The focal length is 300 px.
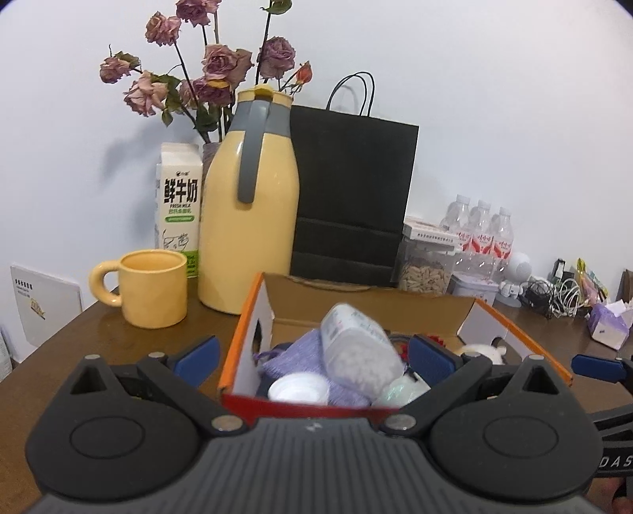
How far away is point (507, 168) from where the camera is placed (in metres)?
0.591

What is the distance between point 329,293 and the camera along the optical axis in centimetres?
39.0

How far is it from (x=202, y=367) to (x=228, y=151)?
1.029ft

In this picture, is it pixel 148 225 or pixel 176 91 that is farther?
pixel 148 225

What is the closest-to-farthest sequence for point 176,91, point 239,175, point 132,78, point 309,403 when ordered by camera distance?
point 309,403
point 239,175
point 176,91
point 132,78

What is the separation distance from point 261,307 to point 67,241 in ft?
2.356

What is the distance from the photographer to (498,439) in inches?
1.82

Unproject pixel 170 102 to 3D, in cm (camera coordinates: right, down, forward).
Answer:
(-24.2, -27.2, 40.1)

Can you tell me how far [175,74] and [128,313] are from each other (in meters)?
0.535

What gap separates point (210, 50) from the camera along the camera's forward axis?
1.093 ft

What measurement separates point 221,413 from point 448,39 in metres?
0.795

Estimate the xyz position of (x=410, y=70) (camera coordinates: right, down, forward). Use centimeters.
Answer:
(21.3, -43.0, 52.9)

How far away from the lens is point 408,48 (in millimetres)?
512

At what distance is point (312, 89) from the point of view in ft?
1.791

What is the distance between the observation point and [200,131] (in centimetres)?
45.8

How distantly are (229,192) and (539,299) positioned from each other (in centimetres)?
75.3

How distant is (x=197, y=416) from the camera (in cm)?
6.0

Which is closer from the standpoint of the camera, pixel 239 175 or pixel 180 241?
pixel 239 175

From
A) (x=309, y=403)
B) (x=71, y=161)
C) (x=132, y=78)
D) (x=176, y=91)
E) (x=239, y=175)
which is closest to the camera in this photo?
(x=309, y=403)

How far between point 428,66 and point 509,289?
0.570 metres

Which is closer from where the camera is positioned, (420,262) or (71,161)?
(420,262)

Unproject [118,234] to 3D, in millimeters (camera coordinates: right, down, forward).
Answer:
(-493, -75, 626)

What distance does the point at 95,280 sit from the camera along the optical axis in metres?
0.312
